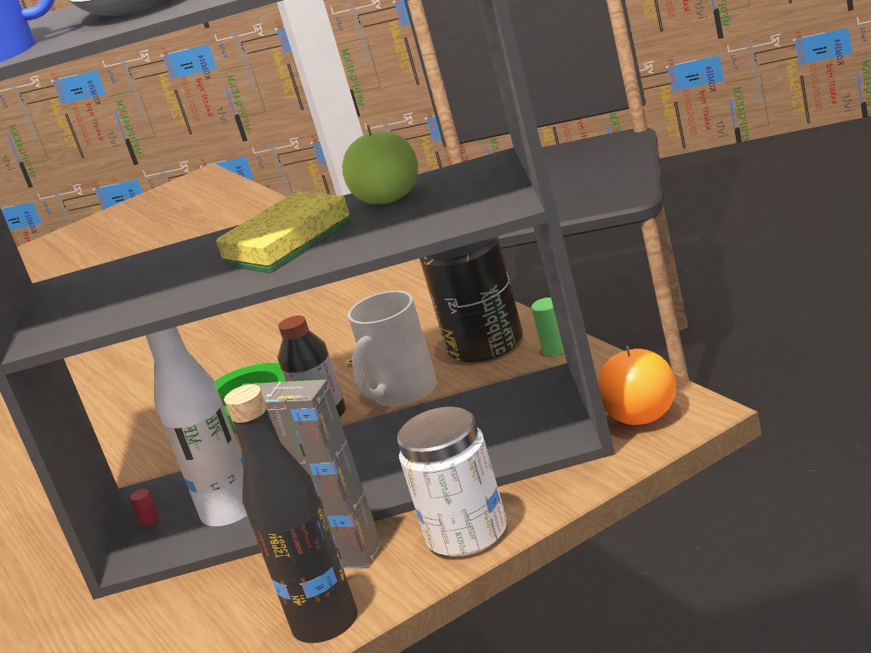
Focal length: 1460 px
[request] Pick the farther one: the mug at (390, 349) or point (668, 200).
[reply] Point (668, 200).
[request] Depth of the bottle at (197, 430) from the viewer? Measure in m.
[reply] 1.38 metres.
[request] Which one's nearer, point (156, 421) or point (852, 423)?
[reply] Point (156, 421).
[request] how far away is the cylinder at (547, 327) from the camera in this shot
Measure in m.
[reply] 1.57 metres.
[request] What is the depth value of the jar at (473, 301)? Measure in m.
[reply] 1.57 metres.
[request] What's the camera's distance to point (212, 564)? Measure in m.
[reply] 1.39 metres.
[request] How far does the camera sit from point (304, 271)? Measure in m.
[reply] 1.29 metres.
